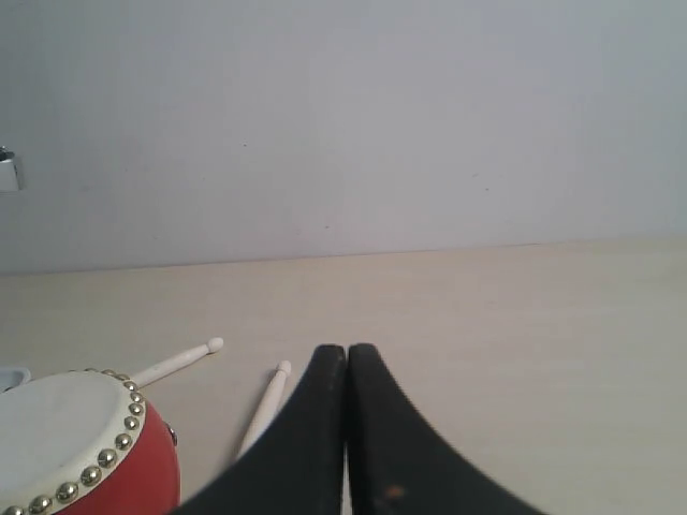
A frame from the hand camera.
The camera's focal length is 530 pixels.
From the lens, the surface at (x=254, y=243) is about 27.5 in away.
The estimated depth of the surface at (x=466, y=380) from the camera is 17.5 in.
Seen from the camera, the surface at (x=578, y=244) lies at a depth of 25.9 in.
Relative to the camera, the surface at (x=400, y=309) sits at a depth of 22.0 in.
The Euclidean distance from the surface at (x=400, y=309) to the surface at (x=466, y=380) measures 5.1 in.
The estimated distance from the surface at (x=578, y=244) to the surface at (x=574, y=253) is 1.1 in.
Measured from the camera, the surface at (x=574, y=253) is 25.0 in away.
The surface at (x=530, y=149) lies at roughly 24.2 in from the camera.
